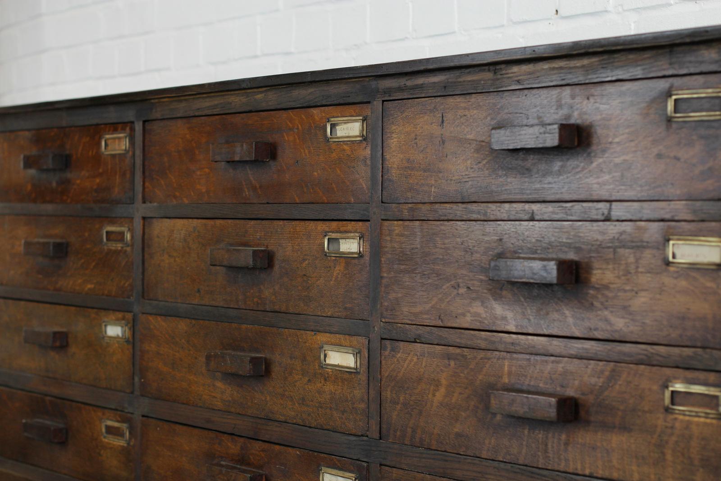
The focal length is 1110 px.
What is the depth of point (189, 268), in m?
1.967
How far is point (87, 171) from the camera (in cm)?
211.1
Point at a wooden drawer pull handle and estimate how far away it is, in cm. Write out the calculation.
Position in the image: (535, 136)
Endpoints: (491, 138), (577, 134)
Size in pixels = sqrt((577 - 491)**2 + (138 - 134)**2) = 86 px
Physical size ~ 12.5 cm
Distance from the camera = focal length * physical size / size in pixels = 1110 * 12.5 / 86 = 161.3 cm
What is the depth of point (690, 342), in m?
1.540
